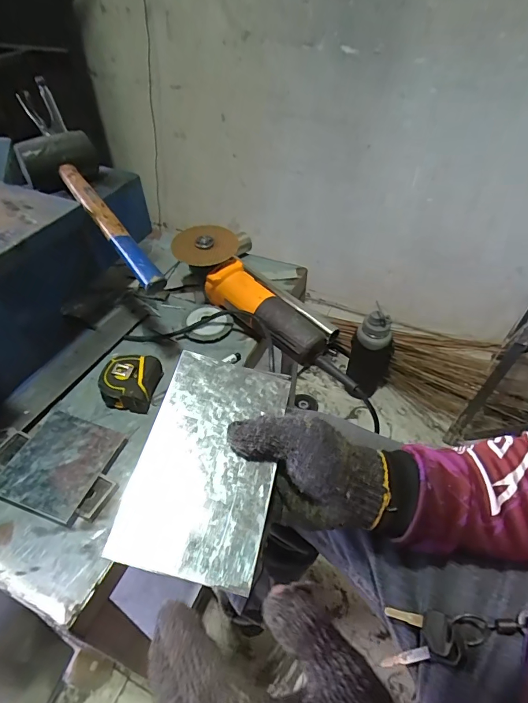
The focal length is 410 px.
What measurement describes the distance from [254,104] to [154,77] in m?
0.312

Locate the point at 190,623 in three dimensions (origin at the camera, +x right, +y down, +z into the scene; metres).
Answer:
(-0.041, 0.154, 0.230)

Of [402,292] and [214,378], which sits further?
[402,292]

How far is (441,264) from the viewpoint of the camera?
3.968 feet

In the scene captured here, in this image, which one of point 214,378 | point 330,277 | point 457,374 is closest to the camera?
point 214,378

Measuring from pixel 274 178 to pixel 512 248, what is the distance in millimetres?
742

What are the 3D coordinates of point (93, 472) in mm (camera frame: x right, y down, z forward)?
(-186, 132, 443)

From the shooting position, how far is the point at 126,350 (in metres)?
0.602

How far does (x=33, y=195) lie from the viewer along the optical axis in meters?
0.524

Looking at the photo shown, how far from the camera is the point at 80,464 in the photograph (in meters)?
0.448

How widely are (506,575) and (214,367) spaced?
313mm

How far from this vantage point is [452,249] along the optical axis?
1161mm

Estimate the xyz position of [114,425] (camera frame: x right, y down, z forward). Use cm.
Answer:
(-18.6, 9.2, 50.5)

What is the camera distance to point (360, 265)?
1361 millimetres

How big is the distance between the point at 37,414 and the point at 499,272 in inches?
46.59

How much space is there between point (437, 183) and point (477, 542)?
0.926m

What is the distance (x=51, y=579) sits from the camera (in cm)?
38.1

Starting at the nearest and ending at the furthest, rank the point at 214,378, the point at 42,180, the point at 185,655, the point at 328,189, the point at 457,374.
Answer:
the point at 185,655 → the point at 214,378 → the point at 42,180 → the point at 457,374 → the point at 328,189

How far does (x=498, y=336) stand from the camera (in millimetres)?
1295

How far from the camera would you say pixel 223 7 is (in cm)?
100.7

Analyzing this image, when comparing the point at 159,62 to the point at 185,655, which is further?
the point at 159,62

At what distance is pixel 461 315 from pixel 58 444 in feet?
4.027

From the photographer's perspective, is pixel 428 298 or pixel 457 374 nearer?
pixel 457 374
